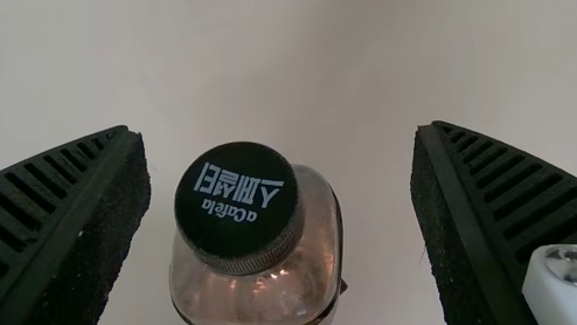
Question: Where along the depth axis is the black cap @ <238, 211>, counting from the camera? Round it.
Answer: roughly 14 cm

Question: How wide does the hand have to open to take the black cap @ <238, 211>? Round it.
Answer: roughly 4 cm

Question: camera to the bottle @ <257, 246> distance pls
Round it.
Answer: roughly 13 cm

